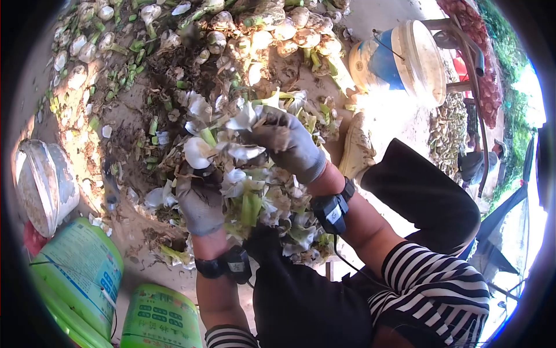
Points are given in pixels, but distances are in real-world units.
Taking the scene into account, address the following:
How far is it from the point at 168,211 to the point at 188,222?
156mm

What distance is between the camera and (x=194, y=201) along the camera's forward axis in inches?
9.81

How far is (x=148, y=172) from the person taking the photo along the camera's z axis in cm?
33.8

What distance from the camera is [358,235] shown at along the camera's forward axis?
0.893 ft

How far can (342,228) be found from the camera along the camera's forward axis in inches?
9.97

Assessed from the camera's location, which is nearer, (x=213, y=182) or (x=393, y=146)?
(x=213, y=182)

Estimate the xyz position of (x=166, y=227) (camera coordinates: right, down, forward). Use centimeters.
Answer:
(-30.1, 15.9, 38.4)

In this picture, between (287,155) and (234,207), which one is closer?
(287,155)

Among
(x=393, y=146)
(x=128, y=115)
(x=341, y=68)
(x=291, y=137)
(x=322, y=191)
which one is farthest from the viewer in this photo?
(x=341, y=68)

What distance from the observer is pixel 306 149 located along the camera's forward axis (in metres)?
0.228

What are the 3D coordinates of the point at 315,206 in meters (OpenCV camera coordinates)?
(0.049, 0.053, 0.237)

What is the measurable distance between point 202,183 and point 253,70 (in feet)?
0.917

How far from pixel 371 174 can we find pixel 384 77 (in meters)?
0.273

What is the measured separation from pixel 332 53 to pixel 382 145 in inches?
16.52

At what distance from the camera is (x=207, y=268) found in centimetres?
23.9

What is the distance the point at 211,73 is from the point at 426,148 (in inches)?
44.48

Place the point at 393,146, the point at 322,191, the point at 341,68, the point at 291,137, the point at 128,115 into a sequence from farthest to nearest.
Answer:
the point at 341,68 > the point at 393,146 > the point at 128,115 > the point at 322,191 > the point at 291,137

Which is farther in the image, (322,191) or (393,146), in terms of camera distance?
(393,146)

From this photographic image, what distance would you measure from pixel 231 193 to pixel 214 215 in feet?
0.244

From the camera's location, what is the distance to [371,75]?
413 mm

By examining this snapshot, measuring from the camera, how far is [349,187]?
10.56 inches

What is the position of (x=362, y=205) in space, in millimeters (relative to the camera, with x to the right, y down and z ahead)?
(137, 63, 269)

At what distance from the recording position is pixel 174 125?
1.158 ft
